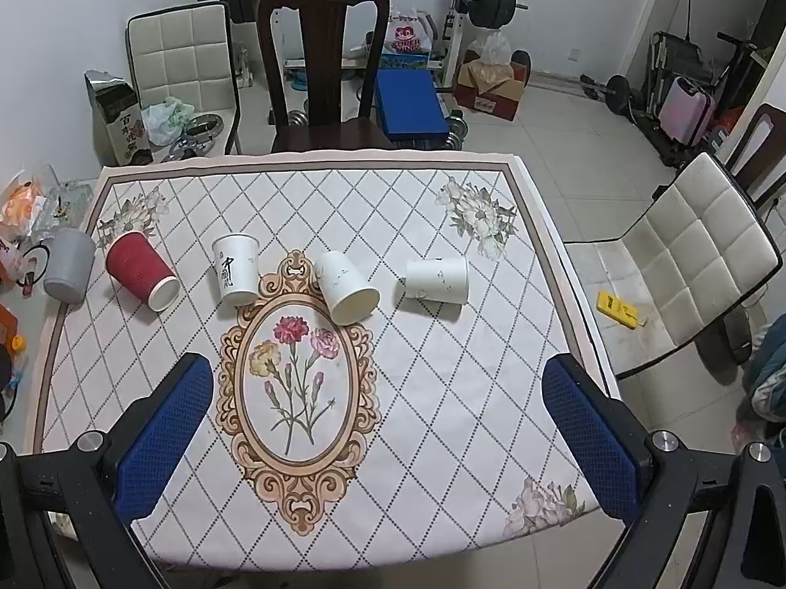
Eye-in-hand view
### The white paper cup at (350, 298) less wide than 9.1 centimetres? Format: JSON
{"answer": true}

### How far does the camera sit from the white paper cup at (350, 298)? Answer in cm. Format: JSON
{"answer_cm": 50.4}

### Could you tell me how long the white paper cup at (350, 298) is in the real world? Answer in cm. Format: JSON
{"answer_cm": 10.2}

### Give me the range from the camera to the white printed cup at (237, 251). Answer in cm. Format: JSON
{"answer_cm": 53.5}

